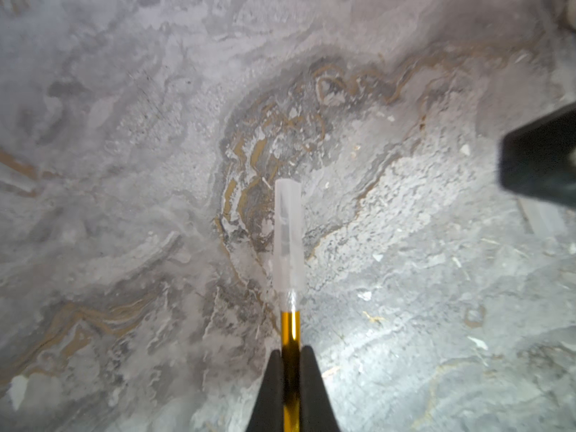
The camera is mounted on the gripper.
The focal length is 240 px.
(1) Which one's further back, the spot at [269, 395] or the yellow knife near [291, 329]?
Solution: That's the yellow knife near [291, 329].
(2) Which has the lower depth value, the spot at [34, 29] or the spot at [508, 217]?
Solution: The spot at [34, 29] is nearer the lens.
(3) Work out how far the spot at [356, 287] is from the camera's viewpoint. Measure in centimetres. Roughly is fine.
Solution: 12 centimeters.
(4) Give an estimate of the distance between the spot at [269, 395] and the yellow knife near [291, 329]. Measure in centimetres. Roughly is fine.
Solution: I'd say 3 centimeters.
